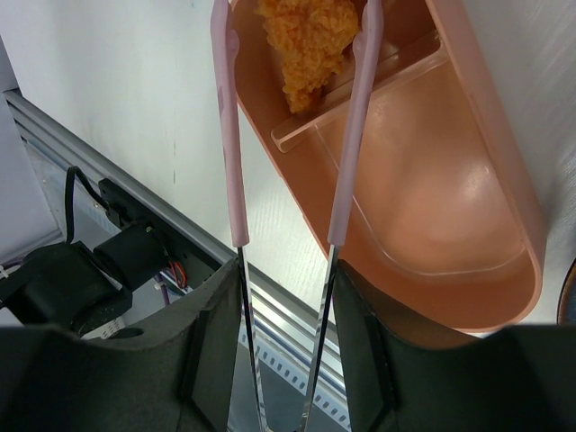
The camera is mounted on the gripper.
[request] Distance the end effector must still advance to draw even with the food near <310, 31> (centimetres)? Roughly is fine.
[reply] Roughly 8 centimetres
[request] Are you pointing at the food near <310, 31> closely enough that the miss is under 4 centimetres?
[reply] No
